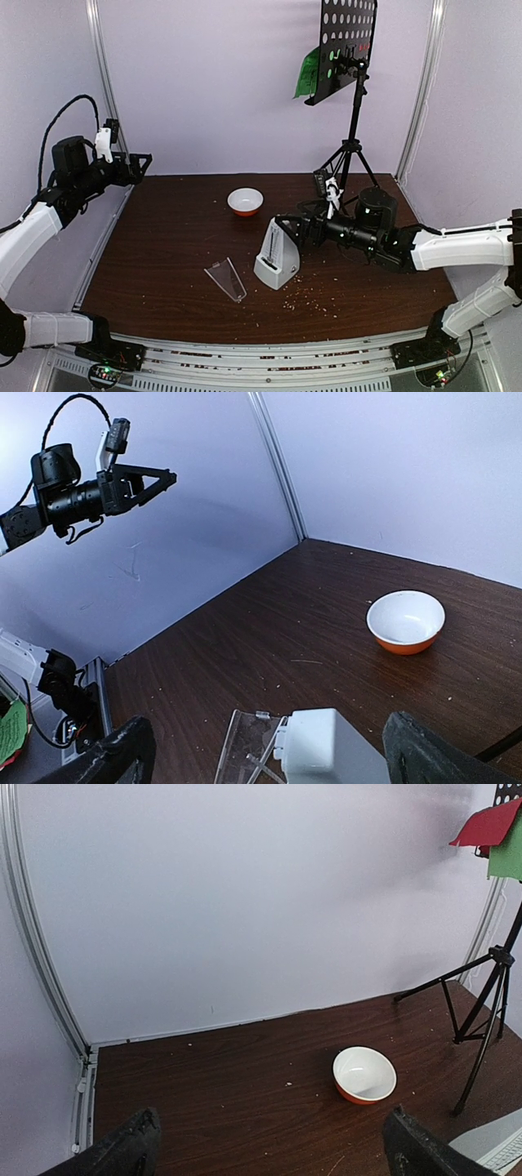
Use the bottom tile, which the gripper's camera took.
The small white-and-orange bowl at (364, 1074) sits 435 mm from the gripper's fingertips.
